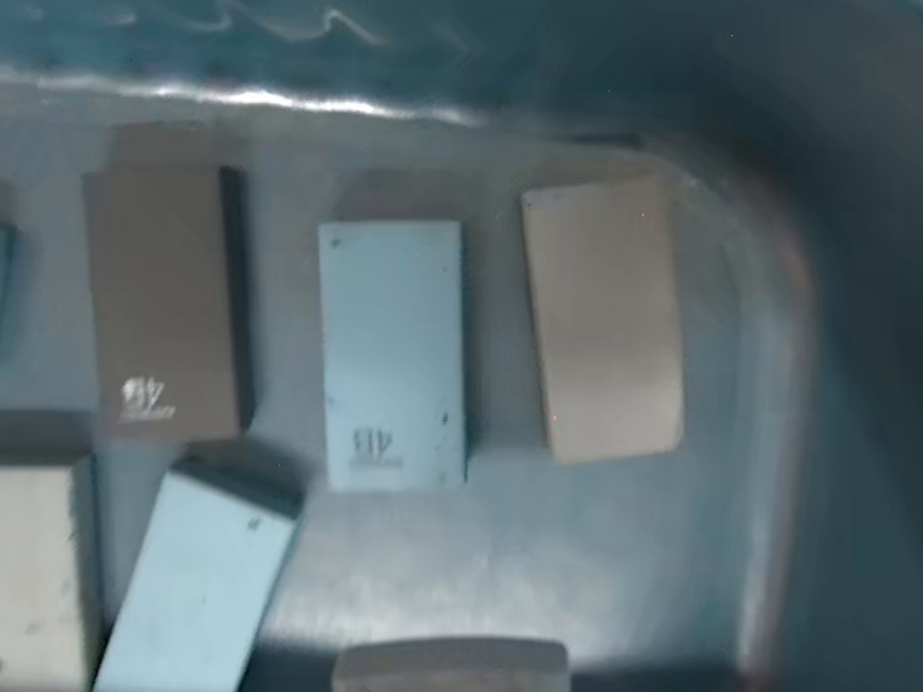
Would you mind estimating how wide the grey-blue eraser seen at x=387, y=265 is?
0.9 inches

depth from camera for the grey-blue eraser seen at x=387, y=265
A) 10.1 inches B) 1.8 inches C) 5.7 inches D) 3.2 inches
C

